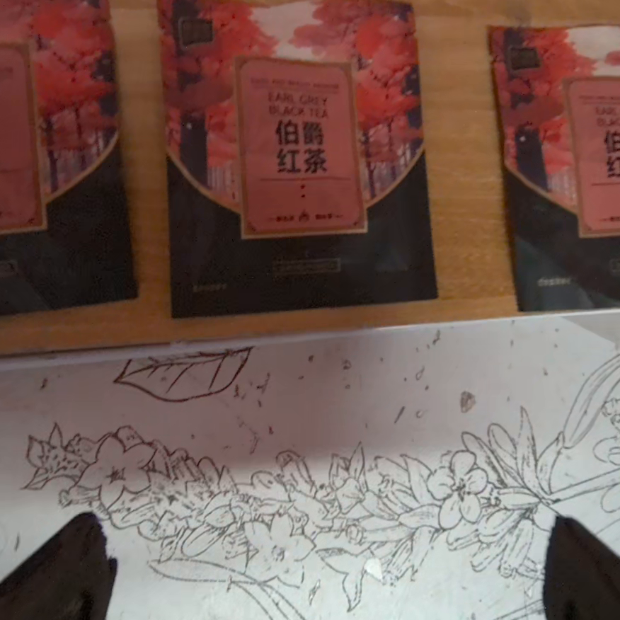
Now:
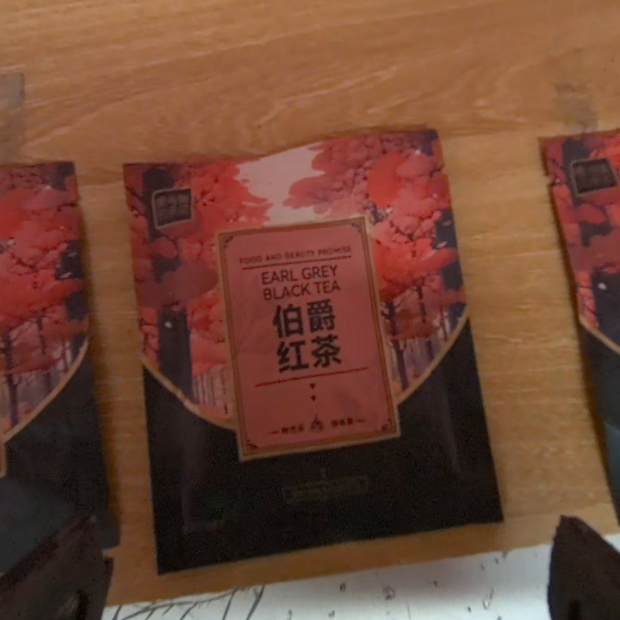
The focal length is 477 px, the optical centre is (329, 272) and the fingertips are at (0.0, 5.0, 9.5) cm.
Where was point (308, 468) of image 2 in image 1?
[295, 249]
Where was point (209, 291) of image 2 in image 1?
[225, 101]
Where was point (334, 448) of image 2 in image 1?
[316, 235]
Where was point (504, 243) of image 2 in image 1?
[455, 101]
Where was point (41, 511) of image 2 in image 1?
[75, 263]
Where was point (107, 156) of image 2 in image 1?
out of view
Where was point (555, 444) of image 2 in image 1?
[478, 251]
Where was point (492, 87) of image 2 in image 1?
out of view
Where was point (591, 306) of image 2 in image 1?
[513, 152]
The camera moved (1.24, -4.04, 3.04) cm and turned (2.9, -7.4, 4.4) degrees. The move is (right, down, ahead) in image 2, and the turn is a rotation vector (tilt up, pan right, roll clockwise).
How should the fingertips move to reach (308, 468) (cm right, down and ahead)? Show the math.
Same point in image 1: (295, 249)
Lens distortion: small
Without the rotation = (295, 249) rotated by (-2.9, 7.4, -4.4) degrees = (356, 273)
Disparity in y = 273 − 468 = -195 px
Pixels from centre = 273 − 272 = 1 px
Depth = (focal length × move down − pixels from centre × move ahead) / disparity = (477 × (-4.04) − 1 × 3.04) / (-195) = (-1927.08 − 3.04) / (-195) = -1930.12 / (-195) = 9.9 cm
Right of the camera ≈ -0.4 cm
Down from the camera ≈ 3.8 cm
From the fingertips = (right, down, depth) − fingertips = (-0.4, 3.8, 9.9) − (0.0, 5.0, 9.5) = (-0.4, -1.2, 0.4) cm
Between the fingers? maybe
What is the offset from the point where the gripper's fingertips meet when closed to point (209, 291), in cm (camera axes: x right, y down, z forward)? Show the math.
Same point in image 1: (225, 101)
Lens distortion: small, but non-square pixels can throw off triangulation
Depth by eye ≈ 10.9 cm
Right of the camera = (x − centre x) × depth / focal length = (209 − 329) × 10.9 / 477 = -2.7 cm
Down from the camera = (y − centre y) × depth / focal length = (291 − 272) × 10.9 / 477 = 0.4 cm
From the fingertips = (right, down, depth) − fingertips = (-2.7, 0.4, 10.9) − (0.0, 5.0, 9.5) = (-2.7, -4.6, 1.4) cm
Between the fingers? no
